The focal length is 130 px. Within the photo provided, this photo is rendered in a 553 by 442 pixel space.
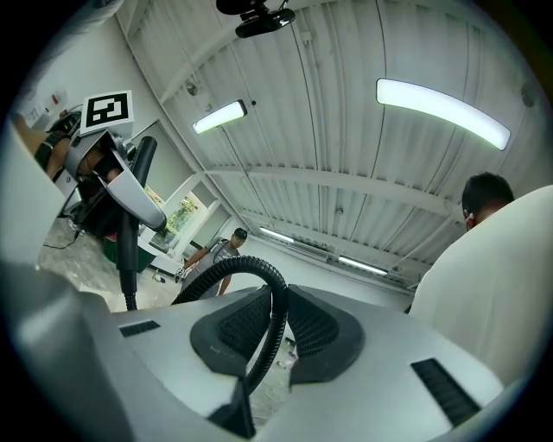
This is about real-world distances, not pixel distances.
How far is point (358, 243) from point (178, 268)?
4584 mm

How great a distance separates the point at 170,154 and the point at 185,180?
0.737 m

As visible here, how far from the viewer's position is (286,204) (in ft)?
9.231

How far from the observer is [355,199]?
1794 mm

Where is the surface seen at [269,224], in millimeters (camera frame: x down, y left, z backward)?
(44, 287, -3623)

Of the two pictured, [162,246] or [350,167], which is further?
[162,246]

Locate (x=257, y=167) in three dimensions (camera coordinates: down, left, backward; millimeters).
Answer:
(-976, 378, -2178)

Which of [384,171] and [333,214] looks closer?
[384,171]

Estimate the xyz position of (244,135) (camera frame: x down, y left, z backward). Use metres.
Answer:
(-1.363, 0.531, -1.759)

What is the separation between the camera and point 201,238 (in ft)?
12.018

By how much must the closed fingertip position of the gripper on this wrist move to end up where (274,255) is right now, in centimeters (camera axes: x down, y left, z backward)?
(109.8, 17.8, -453.6)

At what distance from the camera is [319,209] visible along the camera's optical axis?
241.1 cm

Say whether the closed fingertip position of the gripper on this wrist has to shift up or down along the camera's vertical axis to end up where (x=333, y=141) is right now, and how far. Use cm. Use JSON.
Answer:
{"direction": "up", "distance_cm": 98.4}

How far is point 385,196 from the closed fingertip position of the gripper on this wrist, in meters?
1.731

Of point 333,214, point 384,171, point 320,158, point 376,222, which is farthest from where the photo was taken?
point 333,214

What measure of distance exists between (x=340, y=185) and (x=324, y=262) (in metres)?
2.859

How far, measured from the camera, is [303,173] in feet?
5.796

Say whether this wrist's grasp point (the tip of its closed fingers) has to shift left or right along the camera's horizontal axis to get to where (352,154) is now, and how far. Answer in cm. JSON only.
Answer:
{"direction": "right", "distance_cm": 85.4}

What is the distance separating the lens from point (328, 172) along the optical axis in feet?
5.372

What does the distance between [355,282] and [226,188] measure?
4.713 meters

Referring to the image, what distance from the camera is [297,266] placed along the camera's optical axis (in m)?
4.225

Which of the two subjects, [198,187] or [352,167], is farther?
[198,187]

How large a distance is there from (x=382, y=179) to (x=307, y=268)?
11.400 feet

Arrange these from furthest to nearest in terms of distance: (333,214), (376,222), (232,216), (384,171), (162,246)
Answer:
(232,216) → (162,246) → (333,214) → (376,222) → (384,171)

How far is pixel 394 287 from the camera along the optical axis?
2.719 m

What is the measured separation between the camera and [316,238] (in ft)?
9.847

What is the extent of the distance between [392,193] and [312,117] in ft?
4.065
